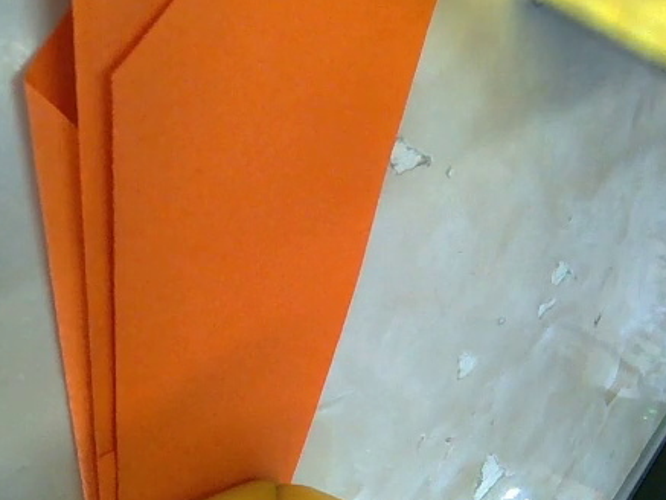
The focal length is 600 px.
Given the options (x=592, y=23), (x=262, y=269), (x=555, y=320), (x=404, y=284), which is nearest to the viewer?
(x=262, y=269)

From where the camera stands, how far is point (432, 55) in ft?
0.336

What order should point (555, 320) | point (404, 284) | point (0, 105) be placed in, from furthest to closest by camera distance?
1. point (555, 320)
2. point (404, 284)
3. point (0, 105)

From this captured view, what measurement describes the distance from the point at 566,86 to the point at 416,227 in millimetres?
61

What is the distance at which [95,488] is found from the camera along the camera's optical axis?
0.220ft

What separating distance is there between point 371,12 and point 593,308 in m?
0.141

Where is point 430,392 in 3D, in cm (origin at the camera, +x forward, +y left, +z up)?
(12.5, -2.0, -3.0)

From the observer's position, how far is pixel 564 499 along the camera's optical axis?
0.216 metres

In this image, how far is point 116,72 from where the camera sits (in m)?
0.058

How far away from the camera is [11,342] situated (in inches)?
2.25

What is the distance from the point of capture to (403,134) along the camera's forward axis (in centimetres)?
10.1

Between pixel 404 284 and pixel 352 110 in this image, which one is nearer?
pixel 352 110

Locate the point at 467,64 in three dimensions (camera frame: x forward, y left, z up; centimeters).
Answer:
(11.1, -2.3, 3.2)

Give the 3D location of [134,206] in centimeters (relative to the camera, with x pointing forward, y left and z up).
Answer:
(6.3, 2.1, 0.5)

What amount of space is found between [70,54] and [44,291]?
0.077ft

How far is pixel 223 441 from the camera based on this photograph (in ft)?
0.263

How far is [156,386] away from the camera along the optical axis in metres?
0.070

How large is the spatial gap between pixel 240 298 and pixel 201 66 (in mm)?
29

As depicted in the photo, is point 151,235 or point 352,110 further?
point 352,110

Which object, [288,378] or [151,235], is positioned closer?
[151,235]

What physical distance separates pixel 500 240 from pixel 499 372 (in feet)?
0.115

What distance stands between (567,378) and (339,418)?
0.368 ft

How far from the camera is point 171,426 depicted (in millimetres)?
73
